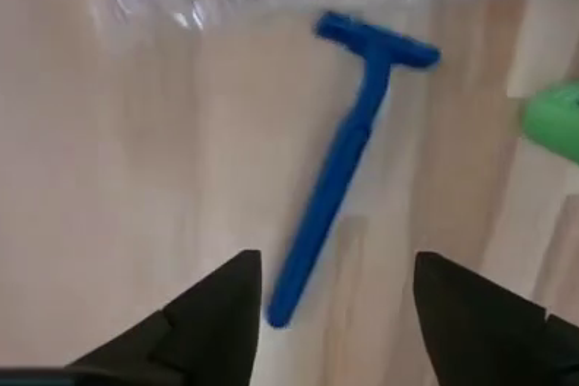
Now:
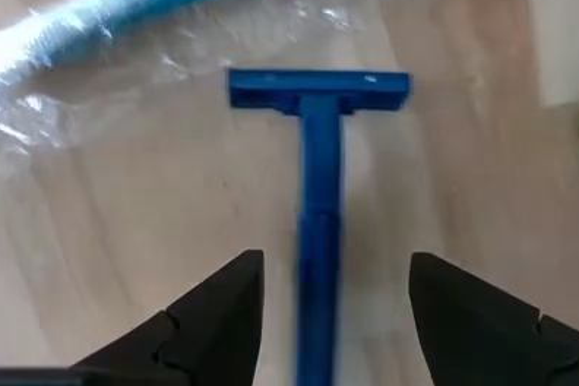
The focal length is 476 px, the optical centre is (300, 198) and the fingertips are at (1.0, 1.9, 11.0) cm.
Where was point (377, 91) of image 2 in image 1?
[416, 55]
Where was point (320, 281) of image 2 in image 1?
[342, 173]
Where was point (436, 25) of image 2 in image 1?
[462, 23]
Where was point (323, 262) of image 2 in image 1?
[348, 161]
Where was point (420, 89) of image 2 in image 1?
[438, 62]
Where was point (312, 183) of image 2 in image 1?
[360, 106]
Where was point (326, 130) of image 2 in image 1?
[380, 73]
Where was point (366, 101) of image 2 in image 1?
[405, 59]
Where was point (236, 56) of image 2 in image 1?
[332, 1]
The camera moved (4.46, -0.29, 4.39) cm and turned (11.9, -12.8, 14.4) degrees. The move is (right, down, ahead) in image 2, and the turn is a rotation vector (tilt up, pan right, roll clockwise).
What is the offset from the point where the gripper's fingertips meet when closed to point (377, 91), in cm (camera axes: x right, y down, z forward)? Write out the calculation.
Same point in image 1: (416, 55)
Lens distortion: small
With the camera's turn undone = (416, 55) rotated by (-11.9, 12.8, -14.4) degrees = (498, 113)
Disparity in x = 498 - 377 = 121 px
Pixels from centre = 498 - 300 = 198 px
Depth = (focal length * move right - pixels from centre * move ahead) / disparity = (476 * 4.46 - 198 * 4.39) / 121 = (2122.96 - 869.22) / 121 = 1253.74 / 121 = 10.4 cm
Right of the camera = (x - centre x) * depth / focal length = (377 - 300) * 10.4 / 476 = 1.7 cm
Down from the camera = (y - centre y) * depth / focal length = (91 - 198) * 10.4 / 476 = -2.3 cm
From the fingertips = (right, down, depth) - fingertips = (1.7, -2.3, 10.4) - (1.0, 1.9, 11.0) = (0.7, -4.2, -0.6) cm
Would the fingertips close on that exact spot? no
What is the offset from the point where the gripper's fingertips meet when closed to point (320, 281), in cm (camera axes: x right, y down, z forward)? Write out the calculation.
Same point in image 1: (342, 173)
Lens distortion: small
With the camera's turn undone = (342, 173) rotated by (-11.9, 12.8, -14.4) degrees = (458, 249)
Disparity in x = 458 - 320 = 138 px
Pixels from centre = 458 - 300 = 158 px
Depth = (focal length * move right - pixels from centre * move ahead) / disparity = (476 * 4.46 - 158 * 4.39) / 138 = (2122.96 - 693.62) / 138 = 1429.34 / 138 = 10.4 cm
Right of the camera = (x - centre x) * depth / focal length = (320 - 300) * 10.4 / 476 = 0.4 cm
Down from the camera = (y - centre y) * depth / focal length = (281 - 198) * 10.4 / 476 = 1.8 cm
From the fingertips = (right, down, depth) - fingertips = (0.4, 1.8, 10.4) - (1.0, 1.9, 11.0) = (-0.6, -0.1, -0.6) cm
Would the fingertips close on that exact spot? yes
